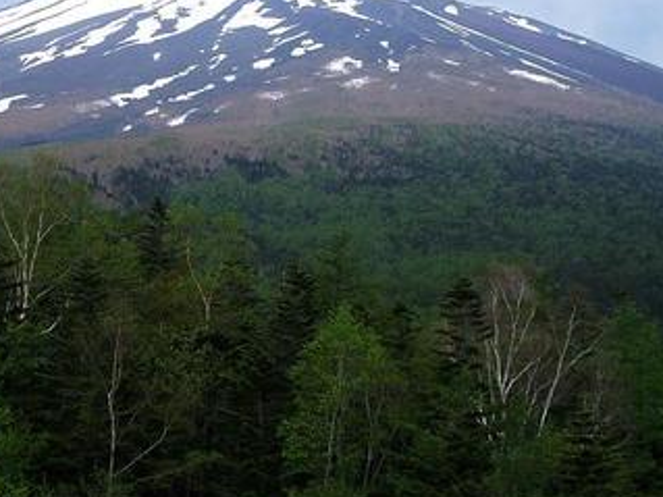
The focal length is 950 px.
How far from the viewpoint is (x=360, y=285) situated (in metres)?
34.1

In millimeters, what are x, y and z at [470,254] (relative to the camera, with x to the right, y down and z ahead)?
(8262, 297, 59487)

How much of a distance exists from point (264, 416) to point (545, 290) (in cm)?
1264

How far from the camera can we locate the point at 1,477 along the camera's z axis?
19547 millimetres

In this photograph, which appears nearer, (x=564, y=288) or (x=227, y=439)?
(x=227, y=439)

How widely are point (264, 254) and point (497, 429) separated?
35440mm

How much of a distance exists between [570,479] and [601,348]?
7.88m

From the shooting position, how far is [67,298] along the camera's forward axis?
26.2 meters

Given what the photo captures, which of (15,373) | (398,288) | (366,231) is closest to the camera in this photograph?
(15,373)

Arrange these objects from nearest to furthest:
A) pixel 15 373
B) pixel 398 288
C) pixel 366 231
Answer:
pixel 15 373, pixel 398 288, pixel 366 231

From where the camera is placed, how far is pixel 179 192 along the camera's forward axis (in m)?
71.2

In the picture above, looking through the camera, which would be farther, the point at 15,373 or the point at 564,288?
the point at 564,288

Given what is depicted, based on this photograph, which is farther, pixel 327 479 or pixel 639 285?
pixel 639 285

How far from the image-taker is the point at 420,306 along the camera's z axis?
43197 millimetres

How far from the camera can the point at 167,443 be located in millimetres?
23443

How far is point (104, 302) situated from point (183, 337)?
221 cm

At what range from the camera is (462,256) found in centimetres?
5843

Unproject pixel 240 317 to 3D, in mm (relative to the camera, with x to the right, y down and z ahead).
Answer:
(-2521, 1874, 26317)

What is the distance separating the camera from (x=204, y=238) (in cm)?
3304

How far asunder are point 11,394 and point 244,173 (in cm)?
5746

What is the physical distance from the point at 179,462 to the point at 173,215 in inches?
438

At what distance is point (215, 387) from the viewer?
24370 millimetres

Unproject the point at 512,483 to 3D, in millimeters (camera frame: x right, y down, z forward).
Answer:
(4008, 5268, 22977)
